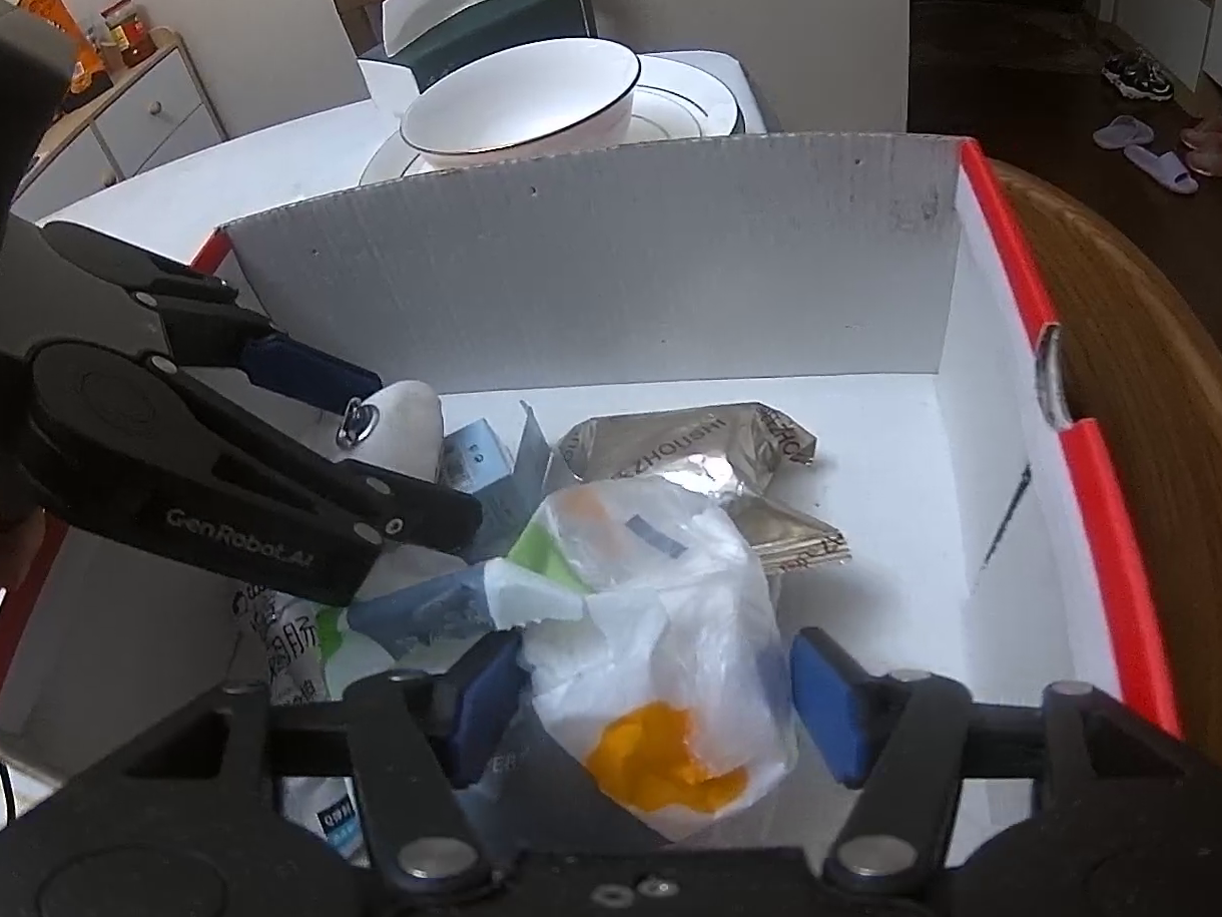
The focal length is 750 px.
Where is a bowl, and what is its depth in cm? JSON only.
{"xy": [539, 97], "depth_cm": 34.1}
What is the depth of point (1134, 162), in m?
1.590
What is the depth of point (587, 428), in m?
0.251
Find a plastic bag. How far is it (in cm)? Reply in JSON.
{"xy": [662, 691], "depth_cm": 12.1}
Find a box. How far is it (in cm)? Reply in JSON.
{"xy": [856, 283], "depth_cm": 25.4}
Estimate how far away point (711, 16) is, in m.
1.072
